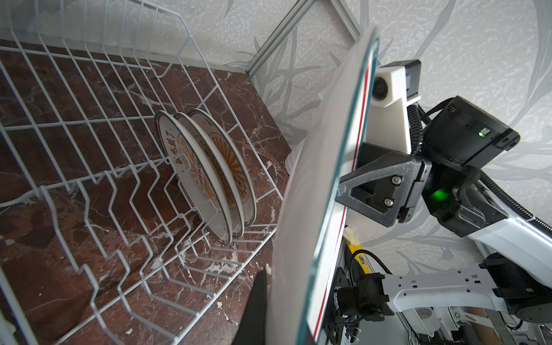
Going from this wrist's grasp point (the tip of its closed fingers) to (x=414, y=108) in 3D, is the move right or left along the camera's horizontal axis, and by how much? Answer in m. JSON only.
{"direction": "right", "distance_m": 0.150}

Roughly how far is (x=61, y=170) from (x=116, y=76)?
0.204m

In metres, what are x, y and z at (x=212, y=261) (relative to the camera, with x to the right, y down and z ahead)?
(-0.115, 0.153, 0.354)

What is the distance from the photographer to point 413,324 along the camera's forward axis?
0.827m

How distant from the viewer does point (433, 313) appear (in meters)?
0.838

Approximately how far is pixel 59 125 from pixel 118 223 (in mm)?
159

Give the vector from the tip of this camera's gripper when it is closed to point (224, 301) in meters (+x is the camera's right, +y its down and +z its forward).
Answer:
(-0.089, 0.162, 0.246)

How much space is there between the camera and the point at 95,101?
326 mm

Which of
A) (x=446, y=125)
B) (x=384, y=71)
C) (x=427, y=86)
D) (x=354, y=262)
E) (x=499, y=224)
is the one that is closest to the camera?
(x=384, y=71)

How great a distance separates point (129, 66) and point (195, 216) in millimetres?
321

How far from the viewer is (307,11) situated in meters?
0.663

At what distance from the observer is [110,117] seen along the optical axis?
33.2cm

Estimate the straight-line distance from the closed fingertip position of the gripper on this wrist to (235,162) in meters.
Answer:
0.172

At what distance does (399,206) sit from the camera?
0.601 feet

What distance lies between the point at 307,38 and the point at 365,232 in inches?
28.73

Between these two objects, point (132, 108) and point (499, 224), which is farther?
point (132, 108)

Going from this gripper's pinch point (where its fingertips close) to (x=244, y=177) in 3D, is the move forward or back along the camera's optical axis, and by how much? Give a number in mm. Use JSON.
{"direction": "forward", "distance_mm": 157}

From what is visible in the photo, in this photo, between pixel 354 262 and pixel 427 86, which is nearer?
pixel 427 86

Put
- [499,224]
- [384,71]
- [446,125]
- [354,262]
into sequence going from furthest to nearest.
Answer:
[354,262]
[499,224]
[446,125]
[384,71]

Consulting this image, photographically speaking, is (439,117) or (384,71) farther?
(439,117)

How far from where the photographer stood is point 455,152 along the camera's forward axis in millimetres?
218

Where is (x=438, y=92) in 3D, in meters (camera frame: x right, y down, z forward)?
(0.485, -0.220, 0.574)

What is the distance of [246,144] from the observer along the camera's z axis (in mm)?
571

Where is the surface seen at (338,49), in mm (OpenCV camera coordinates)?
(213, -387, 655)

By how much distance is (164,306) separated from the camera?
27.9 centimetres

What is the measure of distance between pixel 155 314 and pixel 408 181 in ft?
1.148

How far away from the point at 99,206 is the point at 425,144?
17.30 inches
